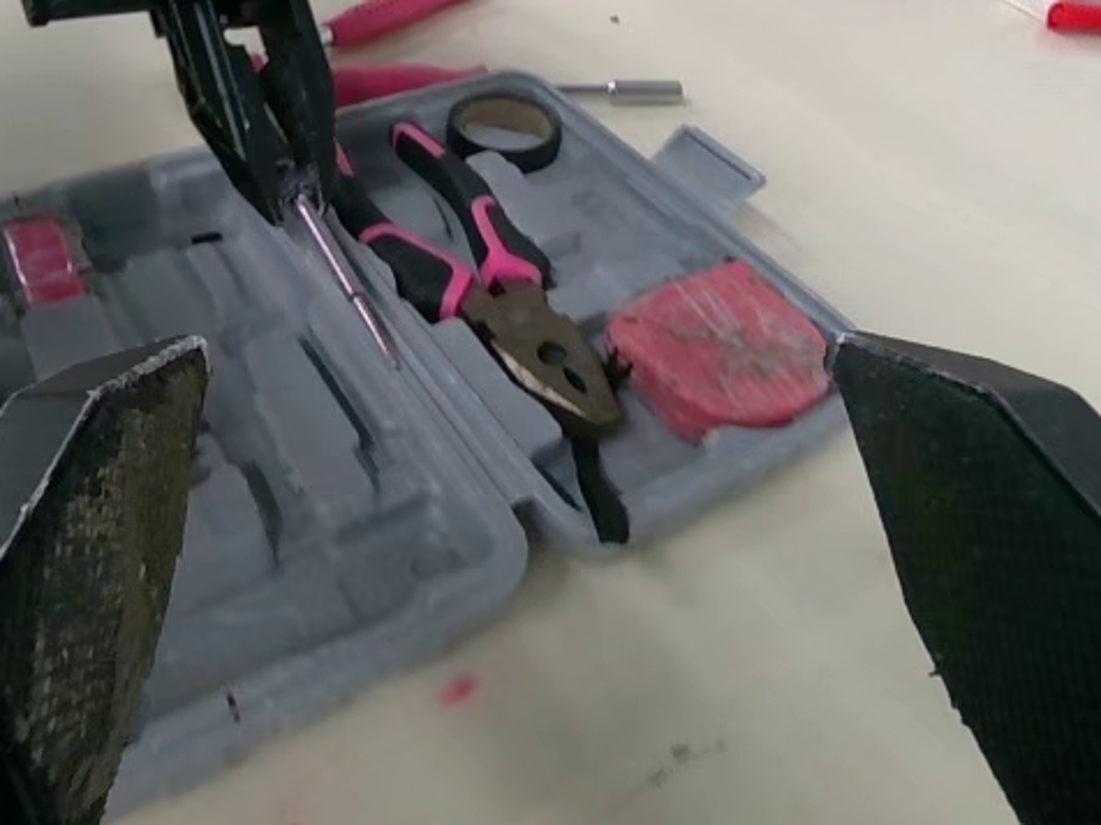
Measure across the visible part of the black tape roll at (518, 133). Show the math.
Actual size ≈ 4.4 cm
Edge pixels: (449, 116), (561, 144)
Apparent size = √((561 - 449)² + (144 - 116)²) = 115 px
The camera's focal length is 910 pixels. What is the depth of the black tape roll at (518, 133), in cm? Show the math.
Depth = focal length · actual size / apparent size = 910 · 4.4 / 115 = 34.8 cm
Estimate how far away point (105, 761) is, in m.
0.072
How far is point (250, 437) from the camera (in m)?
0.241
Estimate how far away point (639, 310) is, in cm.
27.0
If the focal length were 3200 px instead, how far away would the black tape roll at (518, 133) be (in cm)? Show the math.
Depth = focal length · actual size / apparent size = 3200 · 4.4 / 115 = 122.4 cm
